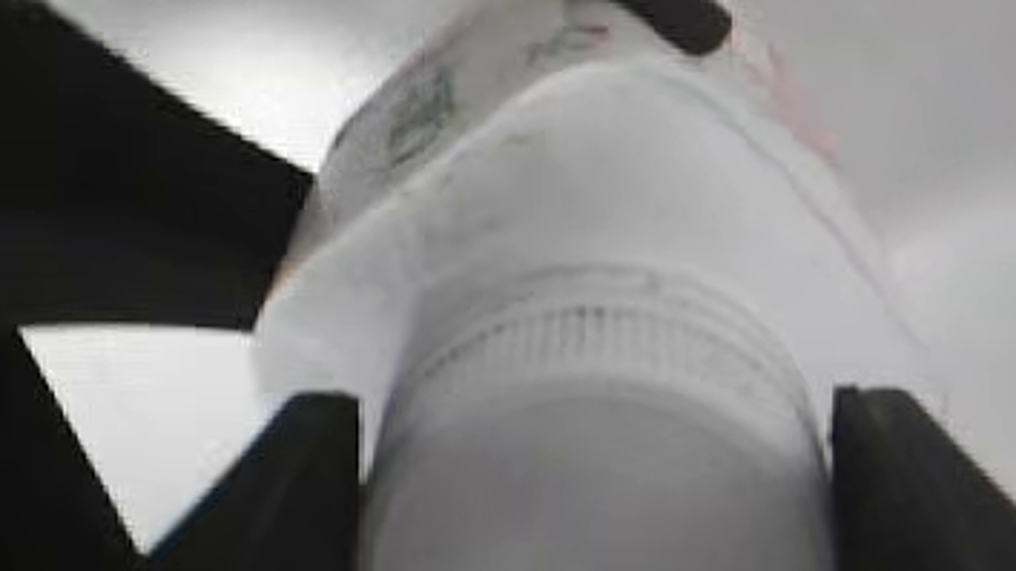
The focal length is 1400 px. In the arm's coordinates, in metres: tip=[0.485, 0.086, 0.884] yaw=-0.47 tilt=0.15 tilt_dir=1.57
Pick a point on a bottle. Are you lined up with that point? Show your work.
Bottle: at (586, 268)
Going straight down, the gripper lands at: (601, 498)
Error right in the image ≈ -0.002 m
Error up in the image ≈ 0.019 m
Image right, in the arm's axes = (cos(yaw), sin(yaw)) = (cos(-0.47), sin(-0.47)) = (0.892, -0.453)
Image up, in the arm's axes = (-sin(yaw), cos(yaw)) = (0.453, 0.892)
Move = error right · image right + error up · image up = -0.002 · (0.892, -0.453) + 0.019 · (0.453, 0.892) = (0.007, 0.018) m
Target = tip + move = (0.485, 0.086) + (0.007, 0.018) = (0.492, 0.104) m
Length of the move = √(0.007² + 0.018²) = 0.019 m
Lined up (within 0.02 m)? 0.019 < 0.02, so yes
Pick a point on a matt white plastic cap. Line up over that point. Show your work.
Matt white plastic cap: at (598, 540)
Going straight down, the gripper lands at: (601, 498)
Error right in the image ≈ 0.000 m
Error up in the image ≈ 0.004 m
Image right, in the arm's axes = (cos(yaw), sin(yaw)) = (cos(-0.47), sin(-0.47)) = (0.892, -0.453)
Image up, in the arm's axes = (-sin(yaw), cos(yaw)) = (0.453, 0.892)
Move = error right · image right + error up · image up = 0.000 · (0.892, -0.453) + 0.004 · (0.453, 0.892) = (0.002, 0.004) m
Target = tip + move = (0.485, 0.086) + (0.002, 0.004) = (0.487, 0.090) m
Length of the move = √(0.002² + 0.004²) = 0.004 m
Already lined up (within 0.02 m)? 0.004 < 0.02, so yes
